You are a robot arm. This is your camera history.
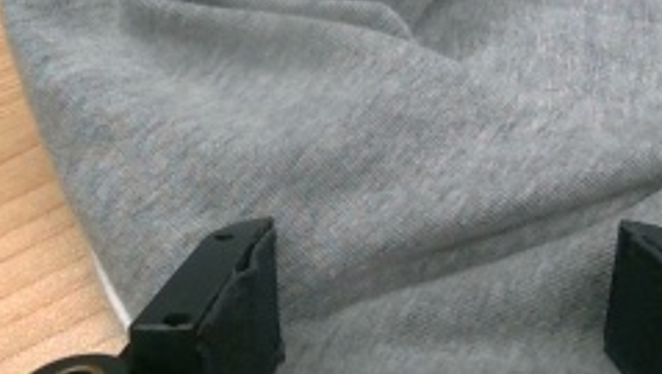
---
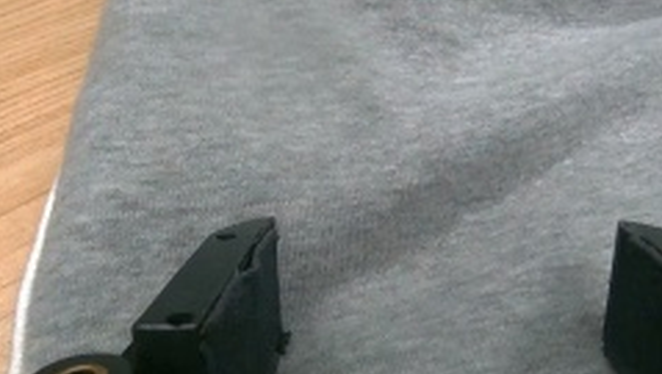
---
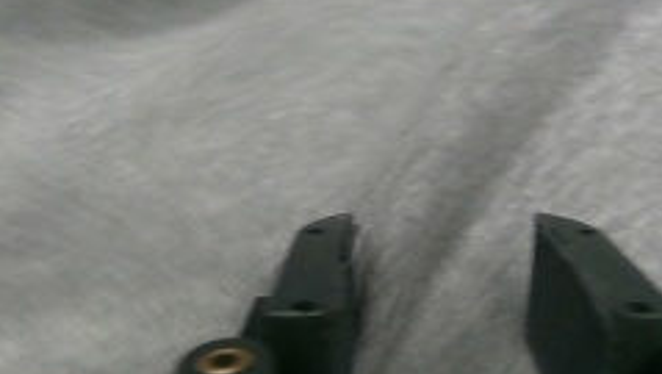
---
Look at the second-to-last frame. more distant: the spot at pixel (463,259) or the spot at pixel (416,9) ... the spot at pixel (416,9)
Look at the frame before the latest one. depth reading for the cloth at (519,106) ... 123 millimeters
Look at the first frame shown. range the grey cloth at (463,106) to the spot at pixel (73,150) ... 72 millimeters
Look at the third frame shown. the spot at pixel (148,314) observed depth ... 117 millimeters
